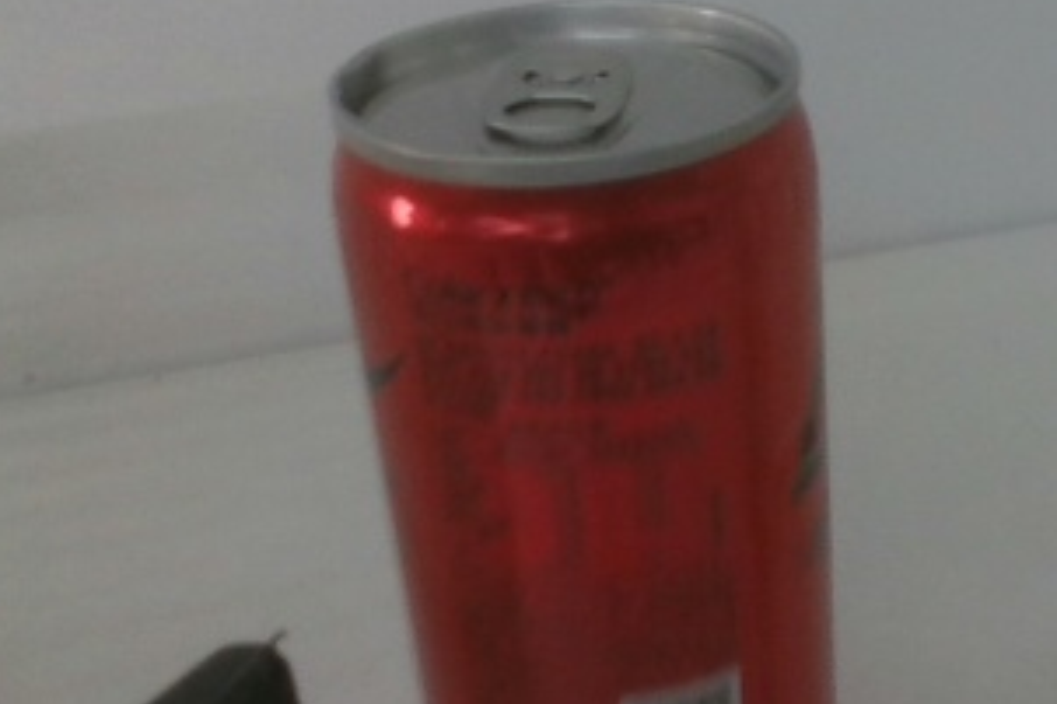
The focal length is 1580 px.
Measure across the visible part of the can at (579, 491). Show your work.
Physical size ≈ 5.1 cm
Edges: (388, 499), (829, 481)
Size in pixels = sqrt((829 - 388)^2 + (499 - 481)^2) = 441 px
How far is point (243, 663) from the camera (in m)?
0.111
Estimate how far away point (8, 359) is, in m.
0.431
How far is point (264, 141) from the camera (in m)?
0.421
